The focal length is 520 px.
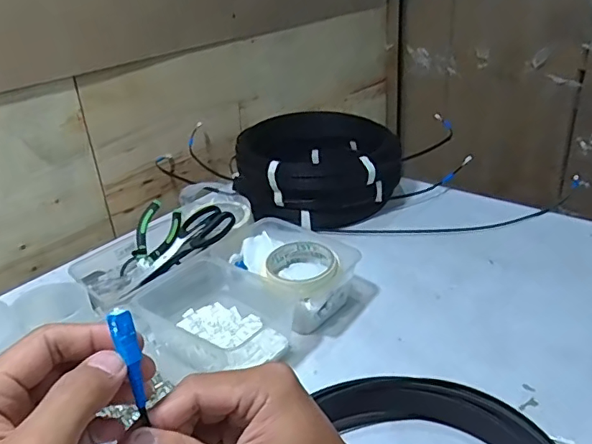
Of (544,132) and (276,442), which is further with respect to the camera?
(544,132)

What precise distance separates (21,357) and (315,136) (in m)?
0.846

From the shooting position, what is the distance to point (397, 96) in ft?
5.176

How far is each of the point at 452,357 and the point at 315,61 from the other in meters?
0.922

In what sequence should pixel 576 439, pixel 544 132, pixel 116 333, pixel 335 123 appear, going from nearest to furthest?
pixel 116 333 < pixel 576 439 < pixel 335 123 < pixel 544 132

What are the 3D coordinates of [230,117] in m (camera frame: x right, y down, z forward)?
(-0.145, -0.230, 1.149)

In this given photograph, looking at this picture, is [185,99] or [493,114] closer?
[185,99]

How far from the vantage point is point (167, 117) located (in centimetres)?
107.3

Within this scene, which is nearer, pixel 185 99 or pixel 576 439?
pixel 576 439

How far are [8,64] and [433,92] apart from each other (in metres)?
1.118

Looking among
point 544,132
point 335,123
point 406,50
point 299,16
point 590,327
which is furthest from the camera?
point 299,16

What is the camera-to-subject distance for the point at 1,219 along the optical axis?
0.838m

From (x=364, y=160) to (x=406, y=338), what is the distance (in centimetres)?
29.5

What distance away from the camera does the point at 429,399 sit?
19.18 inches

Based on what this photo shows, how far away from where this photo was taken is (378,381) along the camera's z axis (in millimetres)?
505

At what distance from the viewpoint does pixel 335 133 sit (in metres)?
1.011

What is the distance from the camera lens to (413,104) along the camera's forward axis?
1.561 metres

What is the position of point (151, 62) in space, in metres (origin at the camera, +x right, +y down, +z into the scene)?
(-0.279, -0.308, 1.006)

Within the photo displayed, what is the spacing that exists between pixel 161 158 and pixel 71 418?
874 millimetres

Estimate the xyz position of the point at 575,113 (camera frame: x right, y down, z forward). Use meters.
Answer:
(0.674, -0.262, 1.257)

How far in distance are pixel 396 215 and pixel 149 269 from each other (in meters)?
0.424

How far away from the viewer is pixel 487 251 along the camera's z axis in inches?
29.24

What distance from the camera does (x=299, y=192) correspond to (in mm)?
814
